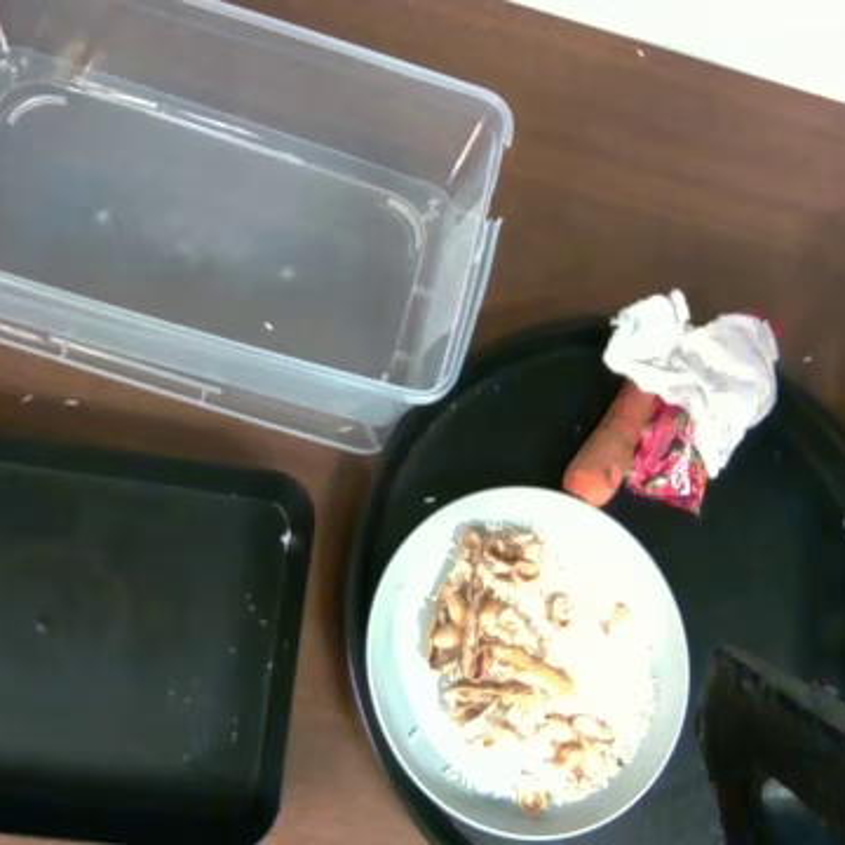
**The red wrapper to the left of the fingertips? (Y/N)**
N.

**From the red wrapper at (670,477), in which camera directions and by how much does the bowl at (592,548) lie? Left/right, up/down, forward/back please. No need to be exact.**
6 cm to the left, 4 cm down and 2 cm back.

